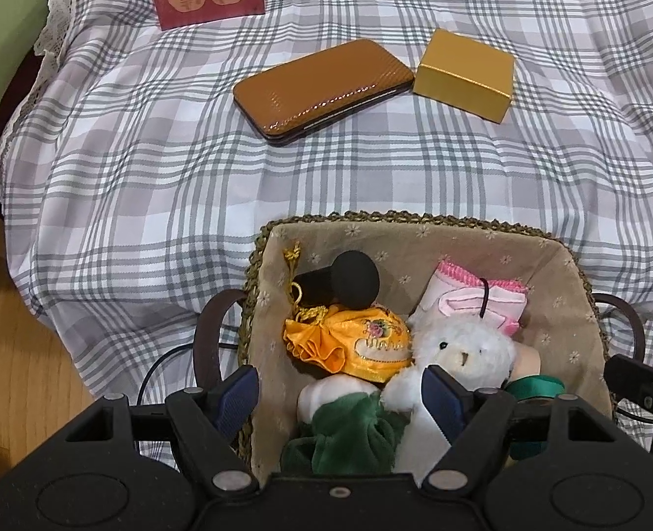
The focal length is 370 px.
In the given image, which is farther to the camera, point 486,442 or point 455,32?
point 455,32

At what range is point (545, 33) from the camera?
1.126ft

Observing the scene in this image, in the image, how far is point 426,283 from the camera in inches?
10.31

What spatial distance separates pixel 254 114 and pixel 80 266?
0.618 feet

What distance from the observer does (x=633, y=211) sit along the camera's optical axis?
25.0cm

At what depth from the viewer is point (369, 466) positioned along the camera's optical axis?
0.579ft

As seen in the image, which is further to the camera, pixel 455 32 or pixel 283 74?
pixel 455 32

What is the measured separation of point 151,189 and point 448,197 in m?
0.231

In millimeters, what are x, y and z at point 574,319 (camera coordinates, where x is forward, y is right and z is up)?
(219, 180, -37)

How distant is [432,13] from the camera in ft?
1.216

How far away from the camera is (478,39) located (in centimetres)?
34.8

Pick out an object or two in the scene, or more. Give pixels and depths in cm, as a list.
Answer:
- green velvet pouch [348,433]: 18.7 cm
- fabric-lined woven basket [578,310]: 21.8 cm
- white teddy bear [465,350]: 17.8 cm
- orange embroidered pouch [357,339]: 21.5 cm
- brown case [318,87]: 28.1 cm
- plaid cover [141,173]: 26.9 cm

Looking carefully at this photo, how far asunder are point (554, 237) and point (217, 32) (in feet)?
1.358

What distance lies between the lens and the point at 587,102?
0.297 meters

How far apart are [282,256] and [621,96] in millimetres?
447

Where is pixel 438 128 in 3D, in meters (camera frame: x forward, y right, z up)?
(0.281, 0.092, 0.116)

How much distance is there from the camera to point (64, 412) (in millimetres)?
721

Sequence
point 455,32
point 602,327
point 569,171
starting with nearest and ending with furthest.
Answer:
point 602,327, point 569,171, point 455,32
